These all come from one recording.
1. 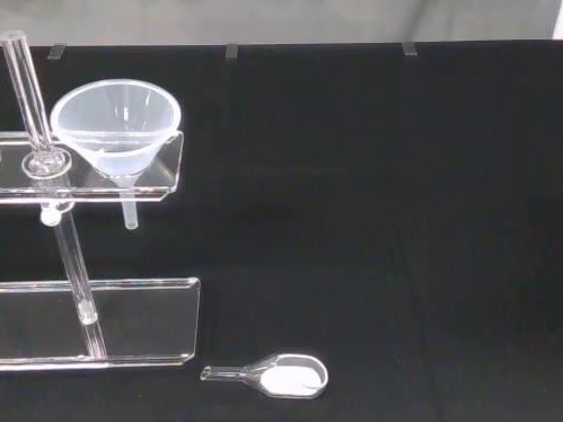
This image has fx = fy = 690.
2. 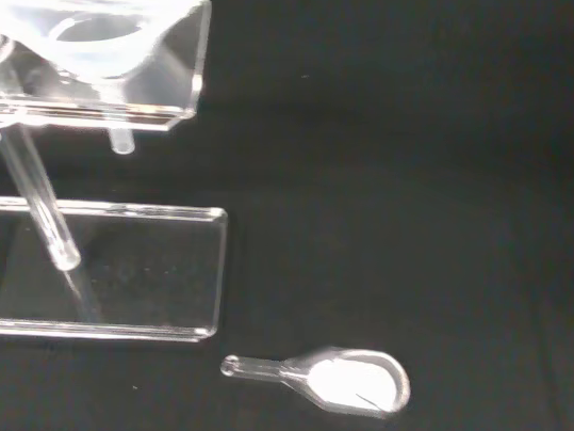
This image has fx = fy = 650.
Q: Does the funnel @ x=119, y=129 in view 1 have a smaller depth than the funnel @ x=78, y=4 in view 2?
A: No
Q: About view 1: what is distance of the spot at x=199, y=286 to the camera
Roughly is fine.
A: 67 cm
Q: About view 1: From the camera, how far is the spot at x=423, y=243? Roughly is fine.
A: 72 cm
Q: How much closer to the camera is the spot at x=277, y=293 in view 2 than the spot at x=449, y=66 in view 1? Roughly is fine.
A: 58 cm
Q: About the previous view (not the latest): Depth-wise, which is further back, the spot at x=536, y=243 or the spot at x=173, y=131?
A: The spot at x=536, y=243
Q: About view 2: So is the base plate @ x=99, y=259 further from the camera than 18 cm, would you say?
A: Yes
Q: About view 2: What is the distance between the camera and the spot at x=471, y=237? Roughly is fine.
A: 45 cm
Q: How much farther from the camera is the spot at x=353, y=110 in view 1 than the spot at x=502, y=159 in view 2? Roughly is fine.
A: 42 cm
